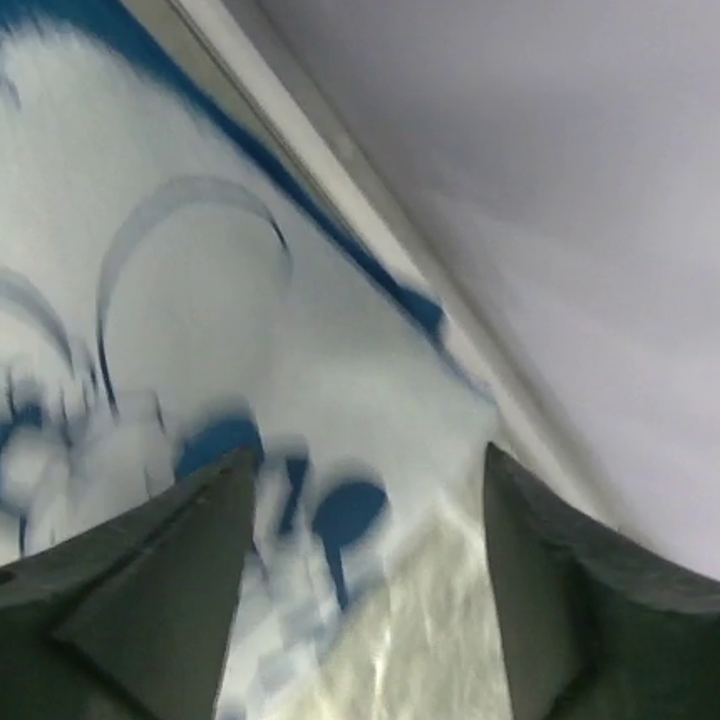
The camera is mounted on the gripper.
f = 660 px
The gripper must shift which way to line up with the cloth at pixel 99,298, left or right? Left
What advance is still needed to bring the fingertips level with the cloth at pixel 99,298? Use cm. Roughly 1.8 cm
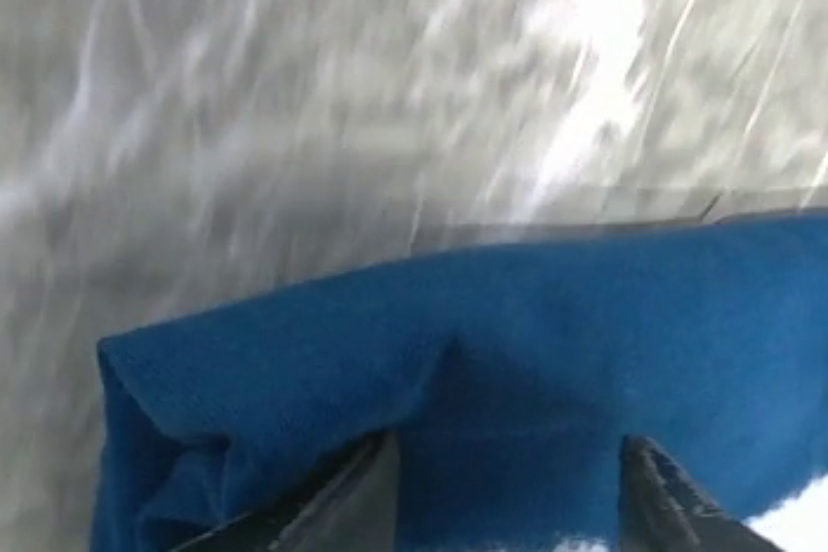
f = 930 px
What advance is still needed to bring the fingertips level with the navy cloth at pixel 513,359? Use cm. Roughly 1.2 cm
